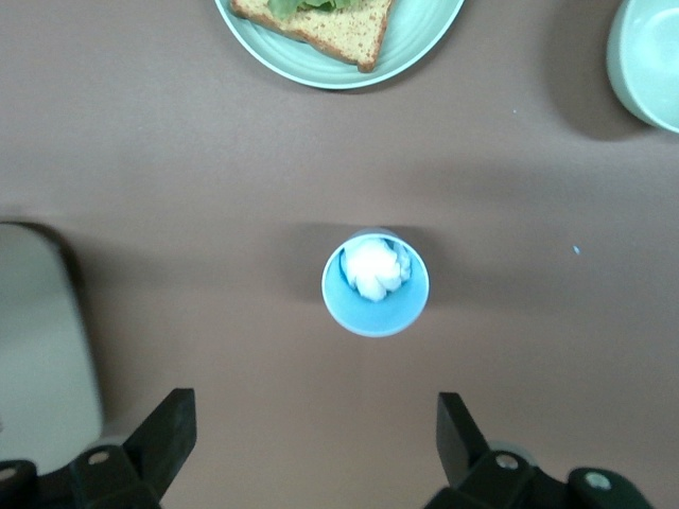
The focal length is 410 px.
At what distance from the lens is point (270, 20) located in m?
0.306

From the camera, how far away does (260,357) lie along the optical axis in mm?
411

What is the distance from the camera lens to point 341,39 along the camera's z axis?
30.6 centimetres

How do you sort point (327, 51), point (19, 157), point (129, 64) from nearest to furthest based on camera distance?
point (327, 51) < point (129, 64) < point (19, 157)

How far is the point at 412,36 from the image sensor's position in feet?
1.041

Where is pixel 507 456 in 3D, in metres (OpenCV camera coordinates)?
(0.043, 0.051, 0.105)

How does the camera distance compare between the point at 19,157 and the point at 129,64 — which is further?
the point at 19,157

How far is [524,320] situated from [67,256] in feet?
1.447

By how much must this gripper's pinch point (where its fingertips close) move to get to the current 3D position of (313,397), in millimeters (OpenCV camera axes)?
(-20, 79, 254)

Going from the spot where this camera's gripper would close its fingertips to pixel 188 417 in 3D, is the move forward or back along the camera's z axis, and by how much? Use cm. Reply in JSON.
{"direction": "back", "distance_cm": 2.0}

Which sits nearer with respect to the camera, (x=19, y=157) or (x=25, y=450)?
(x=25, y=450)

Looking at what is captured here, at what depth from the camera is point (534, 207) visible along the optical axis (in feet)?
1.161

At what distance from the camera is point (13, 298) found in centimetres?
32.6

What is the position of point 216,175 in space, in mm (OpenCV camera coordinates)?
(-112, -75, 366)

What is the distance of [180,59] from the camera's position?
342 millimetres

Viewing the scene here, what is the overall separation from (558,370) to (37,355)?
1.532 ft

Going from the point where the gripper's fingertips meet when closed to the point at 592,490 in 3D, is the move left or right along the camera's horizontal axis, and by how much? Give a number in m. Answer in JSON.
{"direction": "right", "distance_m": 0.067}

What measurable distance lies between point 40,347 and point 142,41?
0.271 metres

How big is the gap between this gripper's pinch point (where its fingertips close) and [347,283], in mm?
201

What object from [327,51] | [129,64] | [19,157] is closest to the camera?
[327,51]

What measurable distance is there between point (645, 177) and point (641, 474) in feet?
0.989

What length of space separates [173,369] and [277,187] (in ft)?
0.720

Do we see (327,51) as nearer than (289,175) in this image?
Yes

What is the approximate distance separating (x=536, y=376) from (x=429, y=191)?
0.210 metres

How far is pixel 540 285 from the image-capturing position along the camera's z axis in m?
0.372

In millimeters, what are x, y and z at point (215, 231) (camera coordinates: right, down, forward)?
(-117, -25, 380)

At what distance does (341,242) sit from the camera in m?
0.375
